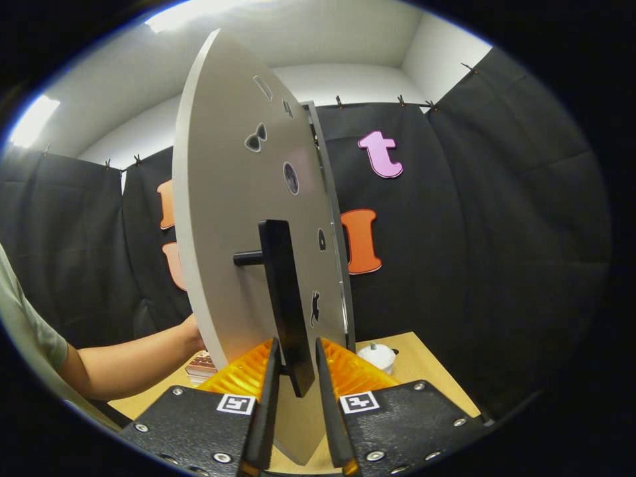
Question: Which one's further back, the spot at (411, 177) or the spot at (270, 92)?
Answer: spot at (411, 177)

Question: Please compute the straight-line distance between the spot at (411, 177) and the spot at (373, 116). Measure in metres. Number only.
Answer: 0.397

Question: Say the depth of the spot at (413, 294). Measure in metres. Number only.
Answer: 0.891

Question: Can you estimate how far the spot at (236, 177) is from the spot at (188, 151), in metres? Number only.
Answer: 0.049

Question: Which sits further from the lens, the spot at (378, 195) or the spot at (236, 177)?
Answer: spot at (378, 195)

